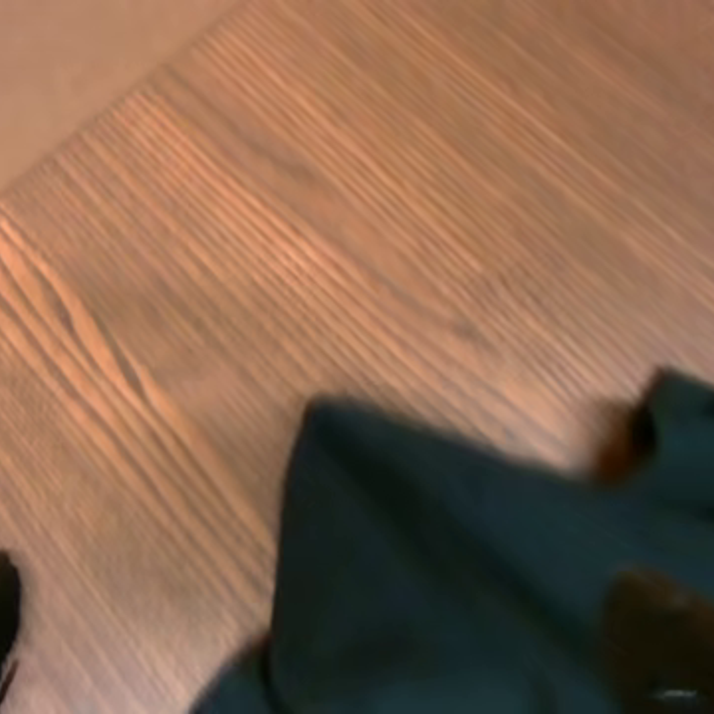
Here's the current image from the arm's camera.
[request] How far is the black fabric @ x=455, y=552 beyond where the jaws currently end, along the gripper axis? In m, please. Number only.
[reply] 0.123
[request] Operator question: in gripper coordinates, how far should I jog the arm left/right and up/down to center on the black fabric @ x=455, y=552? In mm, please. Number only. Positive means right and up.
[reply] [54, -107]
